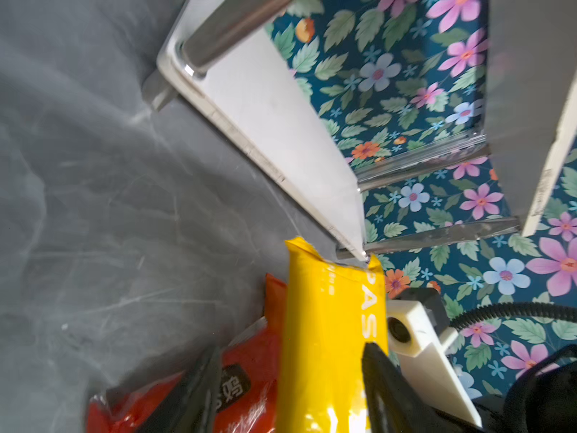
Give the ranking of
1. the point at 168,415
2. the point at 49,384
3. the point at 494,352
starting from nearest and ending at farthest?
the point at 168,415 < the point at 49,384 < the point at 494,352

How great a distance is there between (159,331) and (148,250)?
0.07 metres

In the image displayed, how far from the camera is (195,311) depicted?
0.24m

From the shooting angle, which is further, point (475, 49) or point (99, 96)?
point (475, 49)

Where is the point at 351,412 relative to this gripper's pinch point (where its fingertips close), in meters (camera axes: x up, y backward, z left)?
(-0.051, -0.037, -0.032)

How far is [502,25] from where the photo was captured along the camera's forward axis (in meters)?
0.30

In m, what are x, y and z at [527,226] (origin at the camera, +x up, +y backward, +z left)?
(-0.015, -0.374, -0.386)

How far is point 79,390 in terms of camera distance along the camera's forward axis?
16.2 cm

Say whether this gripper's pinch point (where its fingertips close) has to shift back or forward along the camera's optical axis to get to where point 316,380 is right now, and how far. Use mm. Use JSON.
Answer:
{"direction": "forward", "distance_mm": 29}

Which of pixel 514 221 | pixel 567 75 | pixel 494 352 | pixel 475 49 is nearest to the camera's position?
pixel 567 75

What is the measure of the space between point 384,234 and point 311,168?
0.55 metres

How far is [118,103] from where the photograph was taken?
0.23 metres

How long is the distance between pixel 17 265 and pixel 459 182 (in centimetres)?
90.7

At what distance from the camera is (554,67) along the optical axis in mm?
212

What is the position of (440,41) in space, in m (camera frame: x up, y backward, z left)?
(0.320, -0.461, -0.297)

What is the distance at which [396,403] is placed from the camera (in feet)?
0.23

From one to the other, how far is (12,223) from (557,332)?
3.038ft

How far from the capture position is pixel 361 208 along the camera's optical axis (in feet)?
1.99

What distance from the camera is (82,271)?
17.8 centimetres

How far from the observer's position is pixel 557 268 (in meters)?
0.56

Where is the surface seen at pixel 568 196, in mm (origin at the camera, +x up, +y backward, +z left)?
(47, -570, -693)

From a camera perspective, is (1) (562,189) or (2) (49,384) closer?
(2) (49,384)

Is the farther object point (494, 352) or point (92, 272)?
point (494, 352)

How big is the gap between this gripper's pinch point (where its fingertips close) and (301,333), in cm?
3.5

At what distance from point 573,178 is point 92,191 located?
3.081 ft

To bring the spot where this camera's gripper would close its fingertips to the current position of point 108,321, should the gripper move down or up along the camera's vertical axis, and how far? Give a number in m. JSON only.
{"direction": "down", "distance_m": 0.022}

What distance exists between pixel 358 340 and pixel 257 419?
0.369 feet
